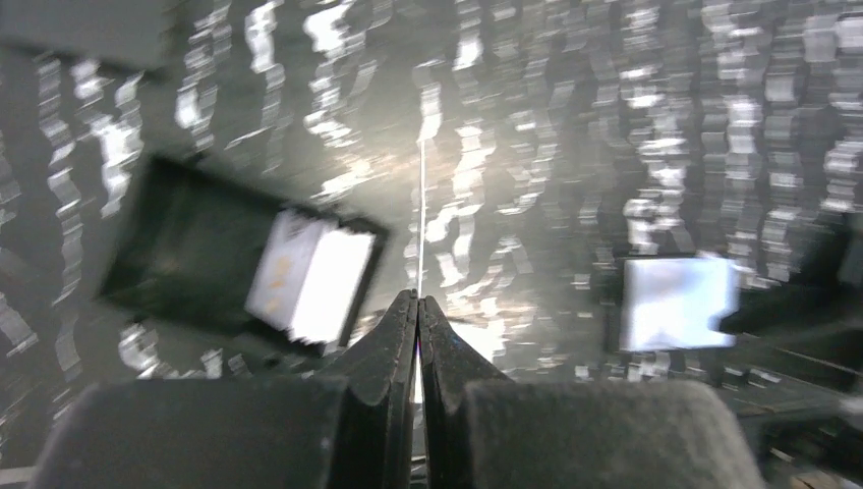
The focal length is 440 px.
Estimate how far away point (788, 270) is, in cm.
51.2
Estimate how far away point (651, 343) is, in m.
0.460
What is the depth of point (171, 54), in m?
0.340
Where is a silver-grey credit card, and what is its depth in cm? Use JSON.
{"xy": [297, 231], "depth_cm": 34.7}
